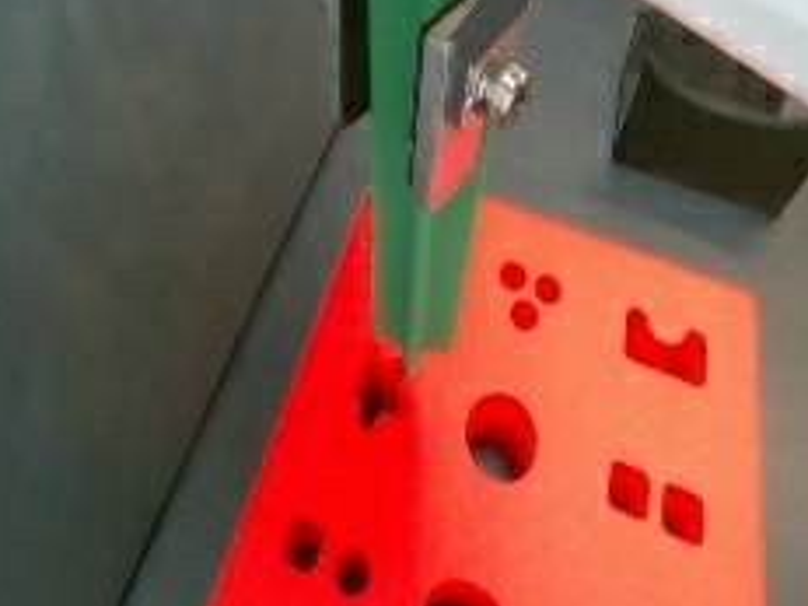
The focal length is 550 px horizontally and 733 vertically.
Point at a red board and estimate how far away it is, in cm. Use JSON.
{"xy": [610, 530], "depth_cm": 25.5}
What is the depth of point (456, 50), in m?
0.112
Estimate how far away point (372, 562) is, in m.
0.252
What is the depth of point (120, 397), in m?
0.300
